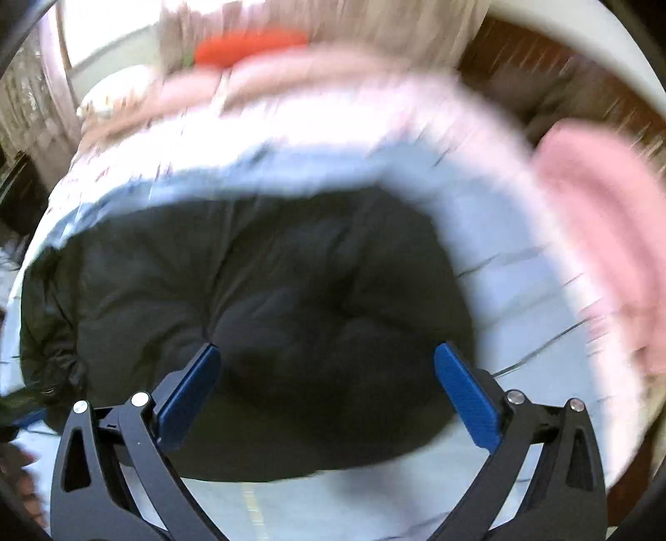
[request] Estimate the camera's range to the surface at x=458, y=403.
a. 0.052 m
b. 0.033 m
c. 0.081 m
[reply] c.
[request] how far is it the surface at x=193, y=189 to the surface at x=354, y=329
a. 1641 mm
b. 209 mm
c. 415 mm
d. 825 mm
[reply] c.
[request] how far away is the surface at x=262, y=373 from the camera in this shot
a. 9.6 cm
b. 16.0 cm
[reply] b.
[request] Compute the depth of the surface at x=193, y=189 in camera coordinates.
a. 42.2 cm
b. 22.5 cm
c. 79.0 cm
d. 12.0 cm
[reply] a.
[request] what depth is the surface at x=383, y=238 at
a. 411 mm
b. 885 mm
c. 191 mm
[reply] c.
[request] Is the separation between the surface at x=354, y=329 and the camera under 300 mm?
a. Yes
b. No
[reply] a.
